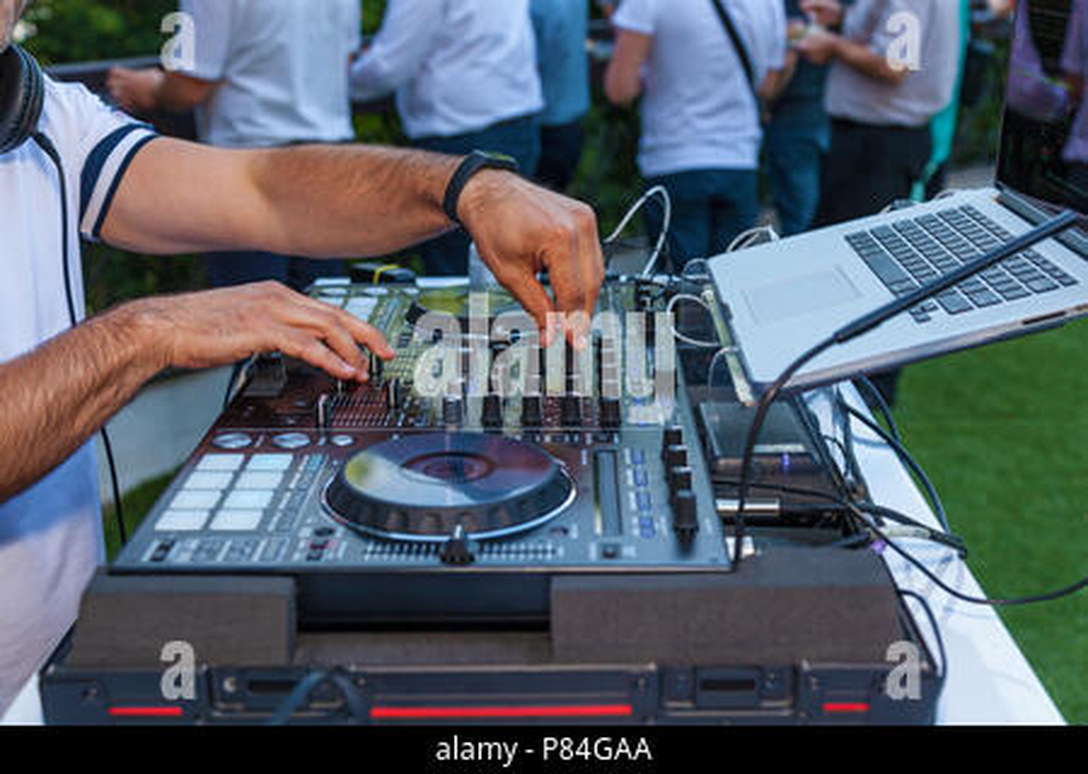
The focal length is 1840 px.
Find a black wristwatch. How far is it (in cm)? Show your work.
Pixel: (472, 172)
Opposite edges: (443, 206), (499, 153)
Size in pixels = sqrt((499 - 443)^2 + (206 - 153)^2) = 77 px
Physical size: about 6.8 cm
Depth = focal length * physical size / size in pixels = 1840 * 6.8 / 77 = 162.5 cm
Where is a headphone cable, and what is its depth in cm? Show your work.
Pixel: (73, 320)
Opposite edges: (39, 131), (122, 543)
Size in pixels = sqrt((122 - 39)^2 + (543 - 131)^2) = 420 px
Physical size: about 37.0 cm
Depth = focal length * physical size / size in pixels = 1840 * 37.0 / 420 = 162.1 cm
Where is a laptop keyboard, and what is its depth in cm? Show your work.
Pixel: (946, 255)
Opposite edges: (847, 240), (1074, 281)
Size in pixels = sqrt((1074 - 847)^2 + (281 - 240)^2) = 231 px
Physical size: about 19.2 cm
Depth = focal length * physical size / size in pixels = 1840 * 19.2 / 231 = 152.9 cm
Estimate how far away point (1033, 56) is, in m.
1.68
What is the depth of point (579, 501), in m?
1.33
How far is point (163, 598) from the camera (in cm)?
123.4
